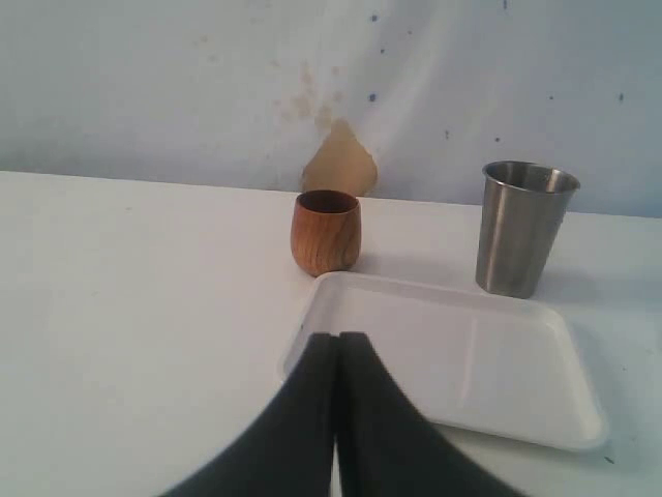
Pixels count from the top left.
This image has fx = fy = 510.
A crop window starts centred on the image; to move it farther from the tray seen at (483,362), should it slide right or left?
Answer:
left
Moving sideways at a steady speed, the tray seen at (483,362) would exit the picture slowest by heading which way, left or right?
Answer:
left
